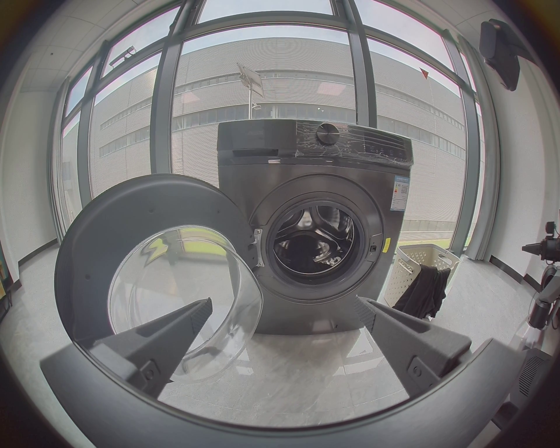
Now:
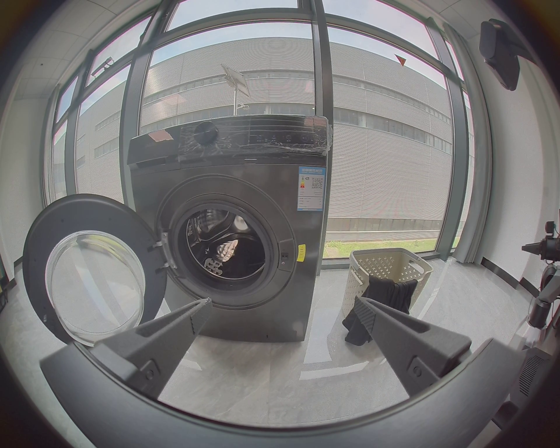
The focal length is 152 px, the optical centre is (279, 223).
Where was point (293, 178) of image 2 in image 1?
[391, 184]
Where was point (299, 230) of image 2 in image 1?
[388, 226]
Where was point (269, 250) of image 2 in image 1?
[363, 243]
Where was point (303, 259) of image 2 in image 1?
[387, 250]
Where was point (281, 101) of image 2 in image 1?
[327, 105]
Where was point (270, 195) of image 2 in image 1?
[374, 197]
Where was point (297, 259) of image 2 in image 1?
[383, 250]
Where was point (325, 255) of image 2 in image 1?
hidden
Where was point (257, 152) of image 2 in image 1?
[370, 160]
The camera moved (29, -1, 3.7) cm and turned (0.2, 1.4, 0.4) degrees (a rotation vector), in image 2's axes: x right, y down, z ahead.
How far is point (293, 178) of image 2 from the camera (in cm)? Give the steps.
Same point in image 1: (391, 184)
Lens distortion: too large to triangulate
Depth by eye ≈ 35.5 cm
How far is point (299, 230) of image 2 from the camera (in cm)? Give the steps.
Same point in image 1: (388, 226)
Lens distortion: too large to triangulate
Depth by eye ≈ 39.8 cm
